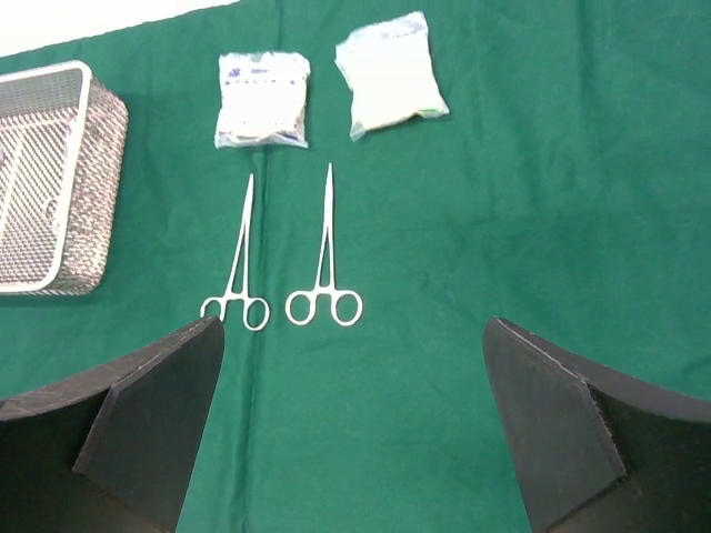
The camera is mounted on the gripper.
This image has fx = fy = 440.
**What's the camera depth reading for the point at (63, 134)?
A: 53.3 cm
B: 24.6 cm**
A: 53.3 cm

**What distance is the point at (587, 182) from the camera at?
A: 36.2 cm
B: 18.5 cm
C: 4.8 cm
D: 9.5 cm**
A: 36.2 cm

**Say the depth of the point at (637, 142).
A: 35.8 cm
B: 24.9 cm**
A: 35.8 cm

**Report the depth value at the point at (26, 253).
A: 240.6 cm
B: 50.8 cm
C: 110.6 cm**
B: 50.8 cm

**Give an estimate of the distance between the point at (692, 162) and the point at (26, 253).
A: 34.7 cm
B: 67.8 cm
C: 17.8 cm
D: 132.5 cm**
B: 67.8 cm

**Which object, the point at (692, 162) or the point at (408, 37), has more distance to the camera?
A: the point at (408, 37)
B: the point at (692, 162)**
A: the point at (408, 37)

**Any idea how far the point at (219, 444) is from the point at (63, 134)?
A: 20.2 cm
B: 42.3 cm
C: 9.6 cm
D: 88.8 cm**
B: 42.3 cm

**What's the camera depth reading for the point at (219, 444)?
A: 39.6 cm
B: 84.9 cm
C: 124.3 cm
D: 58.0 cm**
A: 39.6 cm

